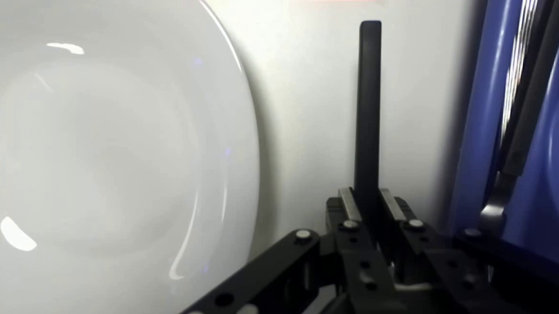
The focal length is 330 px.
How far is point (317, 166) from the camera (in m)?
0.199
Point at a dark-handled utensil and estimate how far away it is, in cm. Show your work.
Location: (369, 106)
Edges: (356, 119), (379, 120)
Size in the image = √((379 − 356)² + (120 − 119)²) = 23 px
Actual size ≈ 1.2 cm
Depth = focal length × actual size / size in the image = 330 × 1.2 / 23 = 17.2 cm
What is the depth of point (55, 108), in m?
0.194
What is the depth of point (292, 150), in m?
0.198
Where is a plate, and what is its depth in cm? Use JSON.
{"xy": [109, 159], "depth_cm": 19.8}
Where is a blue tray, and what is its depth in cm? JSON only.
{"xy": [484, 110], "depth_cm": 14.7}
